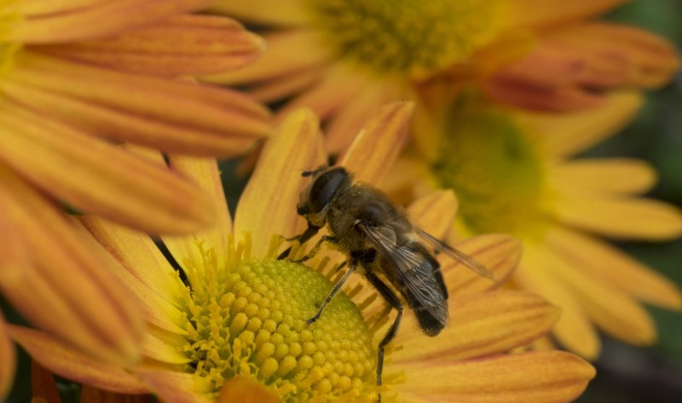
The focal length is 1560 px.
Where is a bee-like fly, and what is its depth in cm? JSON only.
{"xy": [378, 249], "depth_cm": 10.2}
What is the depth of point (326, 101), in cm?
12.7
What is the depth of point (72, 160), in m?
0.079
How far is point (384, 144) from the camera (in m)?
0.105
